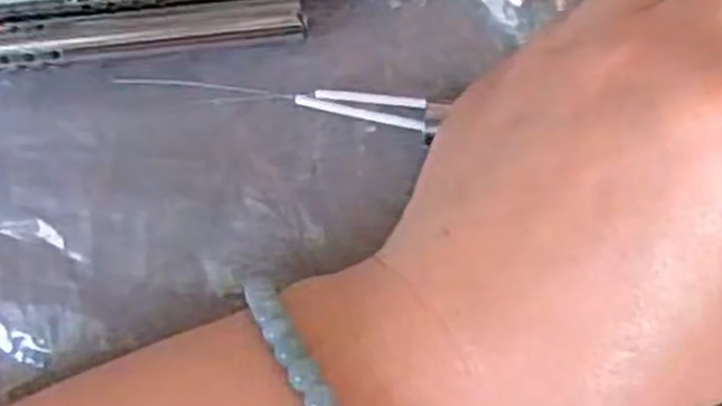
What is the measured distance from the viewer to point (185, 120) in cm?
21.2

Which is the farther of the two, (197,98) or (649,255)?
(197,98)

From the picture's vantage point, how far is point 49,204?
0.215 m

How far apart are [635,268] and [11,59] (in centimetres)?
15.2

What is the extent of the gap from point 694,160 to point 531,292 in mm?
34

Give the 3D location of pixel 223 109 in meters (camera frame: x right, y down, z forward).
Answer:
(-0.033, -0.023, 0.212)

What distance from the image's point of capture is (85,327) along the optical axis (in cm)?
21.2

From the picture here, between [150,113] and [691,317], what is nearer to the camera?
[691,317]

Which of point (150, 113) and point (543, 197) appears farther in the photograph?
point (150, 113)

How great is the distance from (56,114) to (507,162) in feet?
0.387

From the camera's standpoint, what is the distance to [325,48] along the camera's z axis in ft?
0.702

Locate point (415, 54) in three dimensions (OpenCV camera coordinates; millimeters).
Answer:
(14, -37, 211)

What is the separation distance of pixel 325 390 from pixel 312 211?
0.067 m

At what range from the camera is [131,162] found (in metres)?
0.213

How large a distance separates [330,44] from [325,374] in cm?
9.3

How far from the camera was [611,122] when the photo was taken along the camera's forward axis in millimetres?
144

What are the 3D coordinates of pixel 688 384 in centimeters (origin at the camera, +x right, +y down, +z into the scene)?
(5.5, 3.0, 14.6)

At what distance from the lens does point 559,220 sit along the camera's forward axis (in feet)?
0.477

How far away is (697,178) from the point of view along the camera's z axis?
136 mm

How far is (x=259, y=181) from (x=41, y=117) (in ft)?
0.186

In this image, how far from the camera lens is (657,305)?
0.460ft
